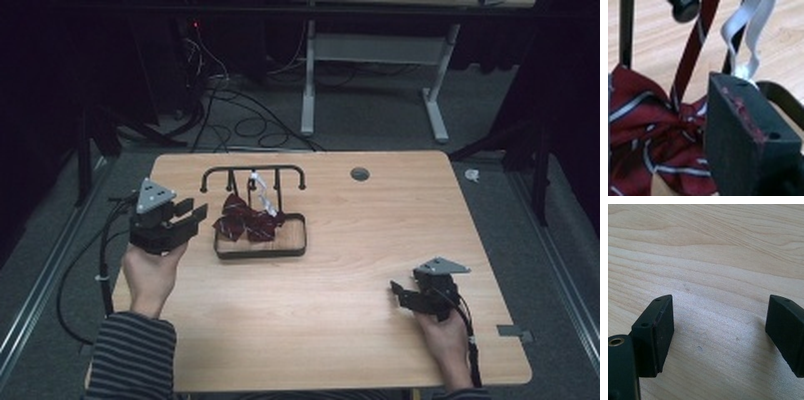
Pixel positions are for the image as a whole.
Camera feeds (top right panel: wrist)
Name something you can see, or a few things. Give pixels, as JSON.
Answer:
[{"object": "white band", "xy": [747, 12]}, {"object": "tie", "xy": [663, 140]}]

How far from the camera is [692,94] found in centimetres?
38.8

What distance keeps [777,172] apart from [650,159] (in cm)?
23.2

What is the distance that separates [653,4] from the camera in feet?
1.55

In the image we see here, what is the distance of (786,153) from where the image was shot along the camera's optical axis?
0.08 meters

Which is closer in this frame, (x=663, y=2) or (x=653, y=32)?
(x=653, y=32)

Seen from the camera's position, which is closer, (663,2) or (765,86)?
(765,86)

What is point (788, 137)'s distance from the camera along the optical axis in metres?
0.08

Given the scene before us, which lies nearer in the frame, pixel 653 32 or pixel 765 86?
pixel 765 86

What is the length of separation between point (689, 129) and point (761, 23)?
96 mm

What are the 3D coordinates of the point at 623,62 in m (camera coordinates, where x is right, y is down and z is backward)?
(-0.050, -0.021, -0.240)

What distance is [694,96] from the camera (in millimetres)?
386

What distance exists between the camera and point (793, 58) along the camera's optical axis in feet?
1.44

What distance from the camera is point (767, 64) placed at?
1.408 ft

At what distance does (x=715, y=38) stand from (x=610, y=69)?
0.398 ft

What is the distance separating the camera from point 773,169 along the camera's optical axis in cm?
7.8

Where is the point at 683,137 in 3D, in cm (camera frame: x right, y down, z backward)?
(-1.8, 2.9, -30.2)

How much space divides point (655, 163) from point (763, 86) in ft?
0.40
